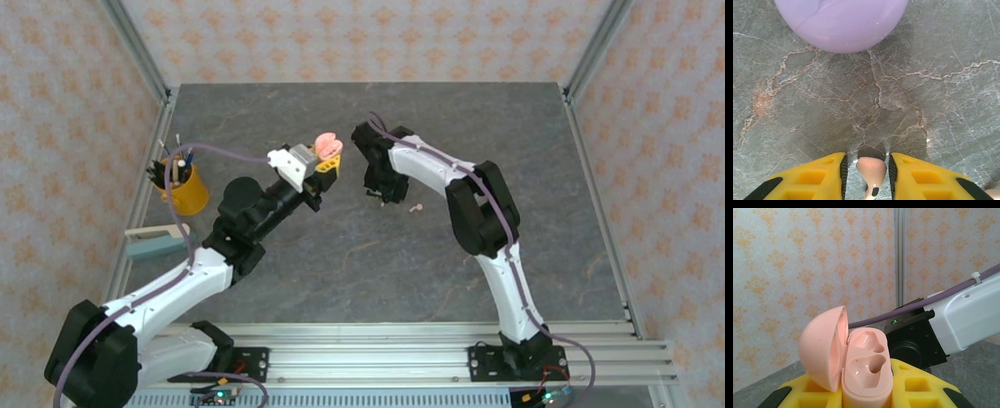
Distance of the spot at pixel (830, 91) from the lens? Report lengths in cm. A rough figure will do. 8 cm
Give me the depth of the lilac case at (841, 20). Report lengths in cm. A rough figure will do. 5 cm
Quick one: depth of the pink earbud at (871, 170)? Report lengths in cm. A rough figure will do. 8 cm
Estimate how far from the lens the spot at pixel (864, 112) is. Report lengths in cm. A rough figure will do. 8 cm
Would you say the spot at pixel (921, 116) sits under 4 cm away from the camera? No
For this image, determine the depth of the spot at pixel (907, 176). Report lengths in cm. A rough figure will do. 6 cm
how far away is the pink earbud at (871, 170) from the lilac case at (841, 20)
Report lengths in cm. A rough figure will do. 7 cm
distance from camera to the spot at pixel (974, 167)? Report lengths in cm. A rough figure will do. 9 cm
